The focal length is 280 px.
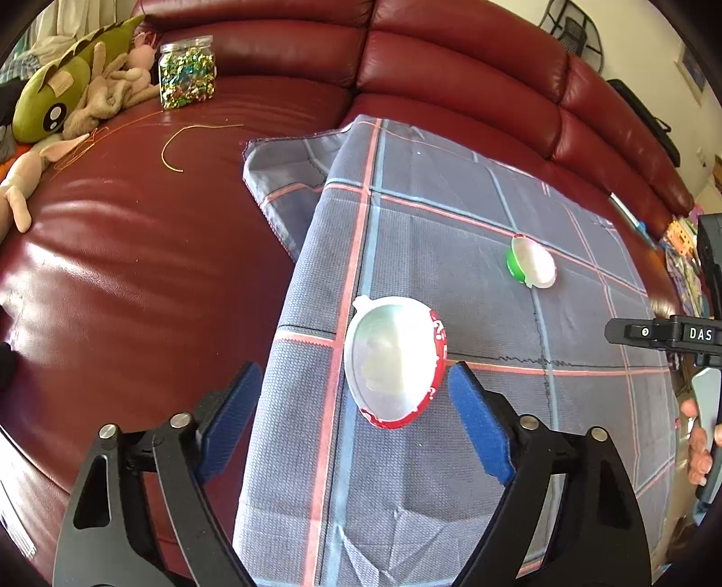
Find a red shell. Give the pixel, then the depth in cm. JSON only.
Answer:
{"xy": [393, 361], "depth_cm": 14.9}

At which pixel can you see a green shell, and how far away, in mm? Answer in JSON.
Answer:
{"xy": [533, 269], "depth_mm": 222}

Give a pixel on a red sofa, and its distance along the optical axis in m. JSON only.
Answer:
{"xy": [136, 271], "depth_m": 0.187}

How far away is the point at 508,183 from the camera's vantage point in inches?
13.24

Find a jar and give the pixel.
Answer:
(187, 72)

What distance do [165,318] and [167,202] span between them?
0.438 ft

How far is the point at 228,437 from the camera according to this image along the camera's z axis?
74 millimetres

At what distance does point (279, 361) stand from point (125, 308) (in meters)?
0.14

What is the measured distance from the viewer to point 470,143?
534 mm

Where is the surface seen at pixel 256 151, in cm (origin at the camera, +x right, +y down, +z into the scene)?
(-11.8, -17.7, 29.7)

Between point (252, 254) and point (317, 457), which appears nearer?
point (317, 457)

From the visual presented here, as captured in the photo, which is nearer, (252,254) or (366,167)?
(252,254)

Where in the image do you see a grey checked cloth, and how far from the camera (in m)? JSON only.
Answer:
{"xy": [451, 452], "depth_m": 0.141}

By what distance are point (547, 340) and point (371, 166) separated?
24.6 centimetres

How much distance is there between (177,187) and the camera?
0.807ft

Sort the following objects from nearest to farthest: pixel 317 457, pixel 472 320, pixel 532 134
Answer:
pixel 317 457 → pixel 472 320 → pixel 532 134

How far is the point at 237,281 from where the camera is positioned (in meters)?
0.23

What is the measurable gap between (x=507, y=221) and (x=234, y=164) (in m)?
0.33

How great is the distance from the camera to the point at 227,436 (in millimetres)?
74

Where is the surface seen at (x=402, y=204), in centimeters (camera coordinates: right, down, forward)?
(4.7, -8.5, 25.1)

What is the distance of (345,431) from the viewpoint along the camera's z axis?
0.14 m

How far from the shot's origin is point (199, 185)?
256mm
